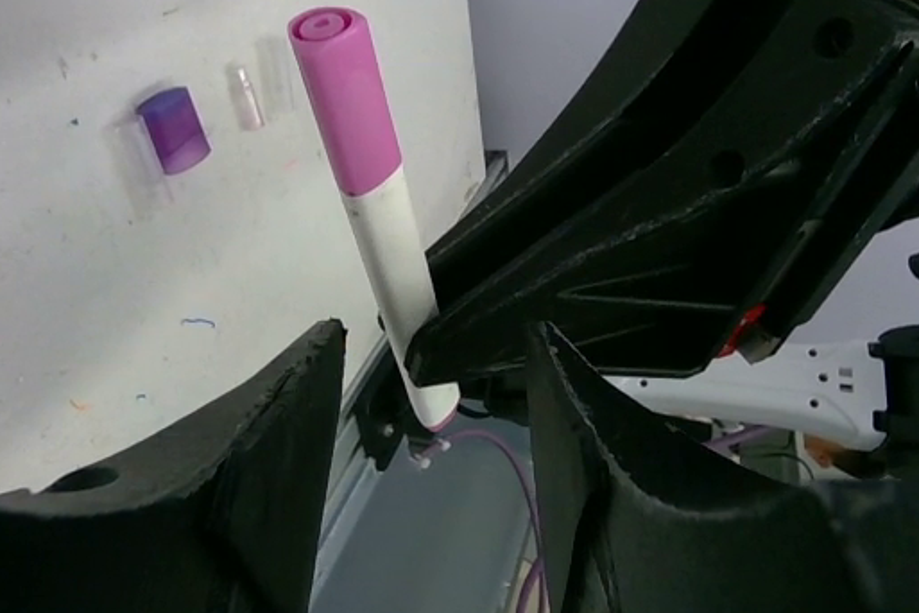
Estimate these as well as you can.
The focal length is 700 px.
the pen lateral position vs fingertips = 1 centimetre to the left
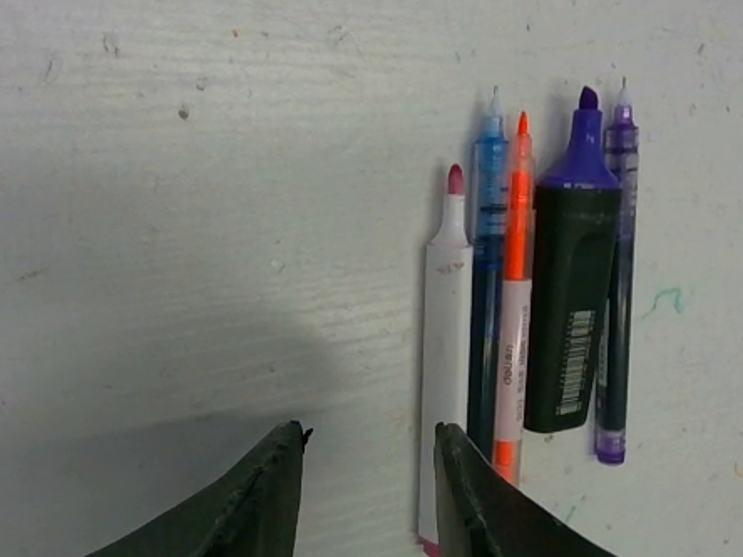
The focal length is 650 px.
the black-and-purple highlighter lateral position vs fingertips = 5 centimetres to the right
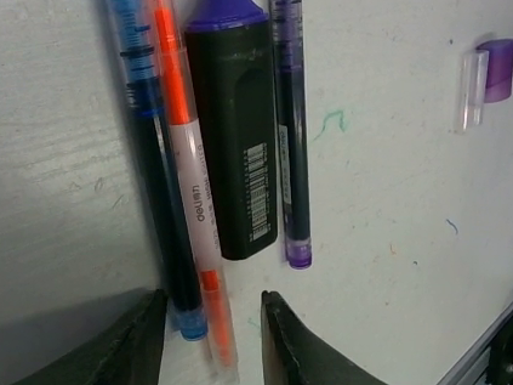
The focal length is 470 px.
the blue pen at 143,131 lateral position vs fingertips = 2 centimetres to the left
